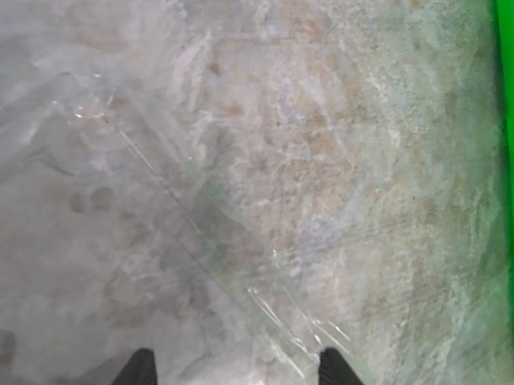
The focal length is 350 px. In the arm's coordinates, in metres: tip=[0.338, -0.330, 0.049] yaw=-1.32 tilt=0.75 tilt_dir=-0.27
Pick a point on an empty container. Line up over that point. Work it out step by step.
Empty container: pixel (71, 170)
Where the gripper would land: (200, 329)
Offset right in the picture: about -0.045 m
Offset up in the picture: about 0.051 m
Picture right, in the arm's axes = (cos(yaw), sin(yaw)) = (cos(-1.32), sin(-1.32)) = (0.248, -0.969)
Picture up, in the arm's axes = (-sin(yaw), cos(yaw)) = (0.969, 0.248)
Move = offset right * picture right + offset up * picture up = -0.045 * (0.248, -0.969) + 0.051 * (0.969, 0.248) = (0.038, 0.056) m
New position = tip + move = (0.338, -0.330) + (0.038, 0.056) = (0.376, -0.274) m
Distance to move = sqrt(0.038^2 + 0.056^2) = 0.068 m
Lined up already (within 0.02 m)? 0.068 >= 0.02, so no
